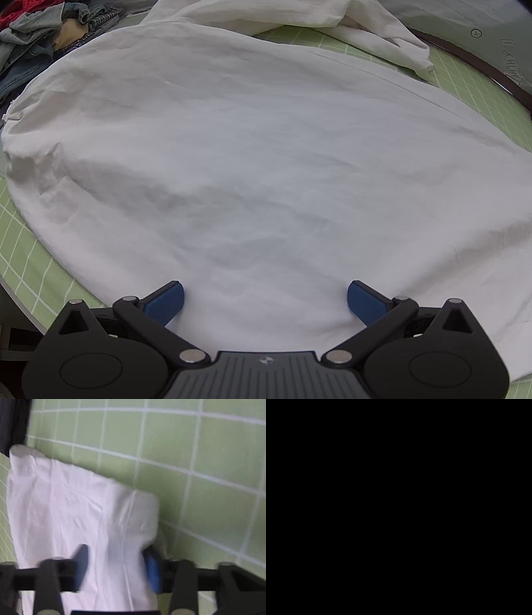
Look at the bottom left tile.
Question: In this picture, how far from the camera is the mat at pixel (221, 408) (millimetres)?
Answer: 118 mm.

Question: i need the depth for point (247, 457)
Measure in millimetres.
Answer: 113 mm or so.

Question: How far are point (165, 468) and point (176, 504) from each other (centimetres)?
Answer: The distance is about 2.5 cm.

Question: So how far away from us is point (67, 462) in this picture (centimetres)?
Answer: I'd say 23.5 cm.

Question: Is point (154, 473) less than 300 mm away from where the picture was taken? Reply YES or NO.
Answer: YES

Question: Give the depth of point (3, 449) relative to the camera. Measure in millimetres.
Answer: About 311 mm.

